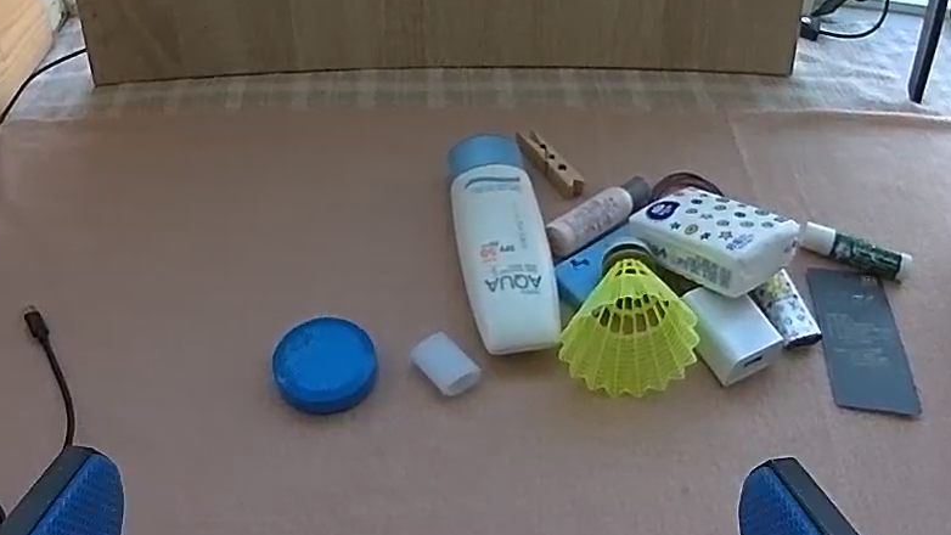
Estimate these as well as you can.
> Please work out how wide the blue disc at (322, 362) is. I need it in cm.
Just about 4.9 cm.
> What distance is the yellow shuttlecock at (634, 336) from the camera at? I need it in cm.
Roughly 32.6 cm.
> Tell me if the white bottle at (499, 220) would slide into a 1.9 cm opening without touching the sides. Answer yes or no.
no
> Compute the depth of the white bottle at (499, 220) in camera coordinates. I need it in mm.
387 mm.
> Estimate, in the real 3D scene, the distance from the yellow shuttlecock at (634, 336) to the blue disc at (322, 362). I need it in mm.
The distance is about 144 mm.
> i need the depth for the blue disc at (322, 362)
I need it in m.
Looks like 0.345 m.
